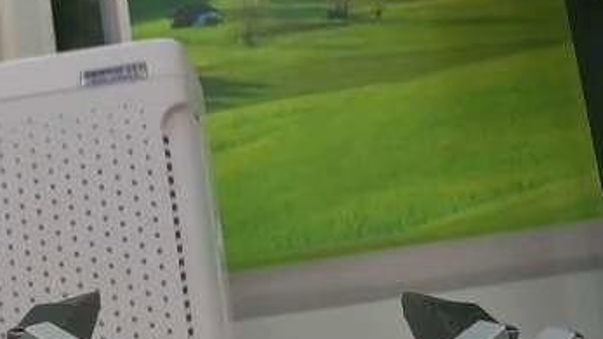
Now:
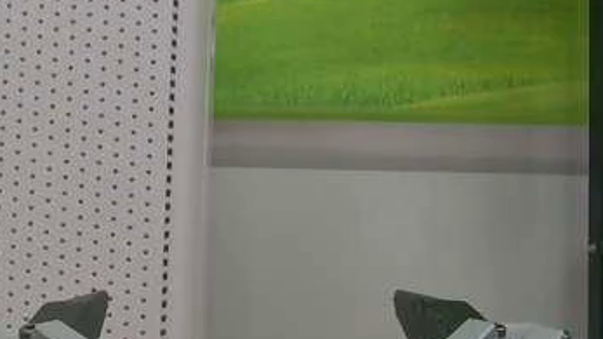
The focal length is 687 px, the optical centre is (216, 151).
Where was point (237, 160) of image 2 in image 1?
[260, 310]
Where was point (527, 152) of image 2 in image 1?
[550, 253]
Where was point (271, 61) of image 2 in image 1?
[277, 204]
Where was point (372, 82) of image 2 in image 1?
[382, 208]
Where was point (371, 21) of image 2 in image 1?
[369, 147]
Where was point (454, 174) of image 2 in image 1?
[481, 288]
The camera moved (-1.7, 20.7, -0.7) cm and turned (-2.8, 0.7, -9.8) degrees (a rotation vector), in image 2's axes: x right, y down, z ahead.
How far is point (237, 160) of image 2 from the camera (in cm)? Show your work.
In image 1: (260, 310)
Lens distortion: small
With the camera's turn undone = (260, 310) rotated by (2.8, -0.7, 9.8) degrees = (227, 279)
Disparity in y = 279 - 160 = 119 px
Pixels from centre = 279 - 151 = 128 px
Depth = (focal length * move down - pixels from centre * move ahead) / disparity = (687 * 20.7 - 128 * (-0.7)) / 119 = (14220.9 - (-89.6)) / 119 = 14310.5 / 119 = 120.3 cm
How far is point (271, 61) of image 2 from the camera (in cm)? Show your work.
In image 1: (277, 204)
Lens distortion: small
With the camera's turn undone = (277, 204) rotated by (2.8, -0.7, 9.8) degrees = (261, 179)
Disparity in y = 179 - 61 = 118 px
Pixels from centre = 179 - 151 = 28 px
Depth = (focal length * move down - pixels from centre * move ahead) / disparity = (687 * 20.7 - 28 * (-0.7)) / 118 = (14220.9 - (-19.6)) / 118 = 14240.5 / 118 = 120.7 cm
